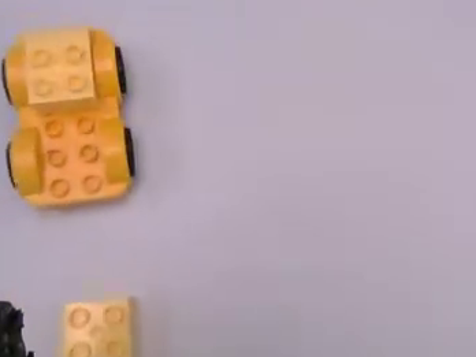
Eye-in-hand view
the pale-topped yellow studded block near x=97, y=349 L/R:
left
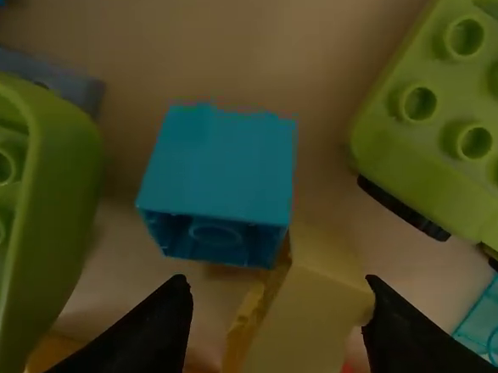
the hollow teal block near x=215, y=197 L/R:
left
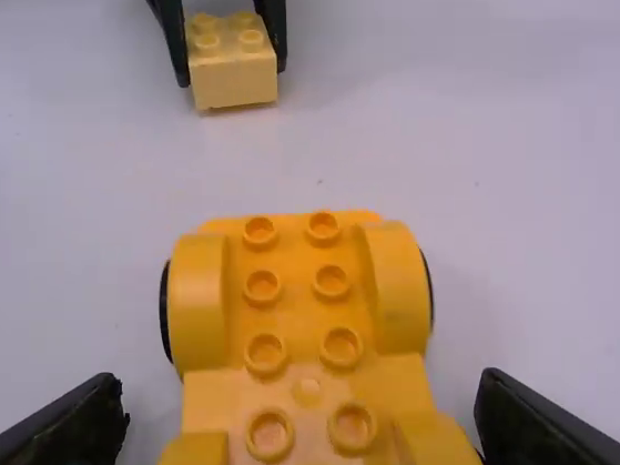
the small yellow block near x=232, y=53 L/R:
left
